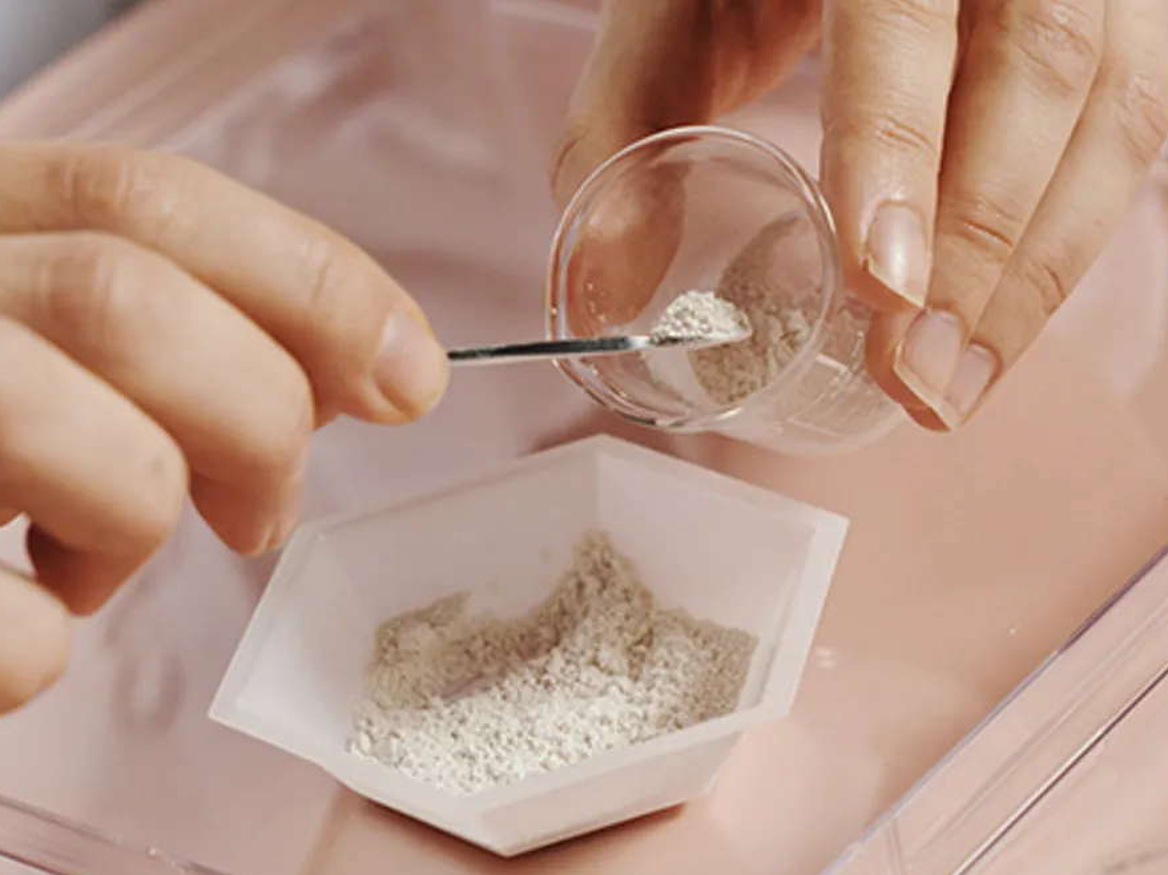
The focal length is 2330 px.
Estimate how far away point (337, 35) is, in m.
0.41
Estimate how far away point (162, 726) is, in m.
0.33
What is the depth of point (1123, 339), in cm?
35.6
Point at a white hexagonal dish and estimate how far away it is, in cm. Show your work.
Position in the image: (512, 575)
Edge pixels: (225, 681), (833, 565)
Size in the image = sqrt((833 - 225)^2 + (681 - 565)^2) = 619 px
Actual size ≈ 8.7 cm
Distance from the camera = focal length * actual size / size in the image = 2330 * 8.7 / 619 = 32.7 cm
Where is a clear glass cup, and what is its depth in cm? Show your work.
Position in the image: (733, 257)
Edge pixels: (600, 168), (861, 443)
Size in the image = sqrt((861 - 600)^2 + (443 - 168)^2) = 379 px
Actual size ≈ 5.0 cm
Distance from the camera = focal length * actual size / size in the image = 2330 * 5.0 / 379 = 30.7 cm
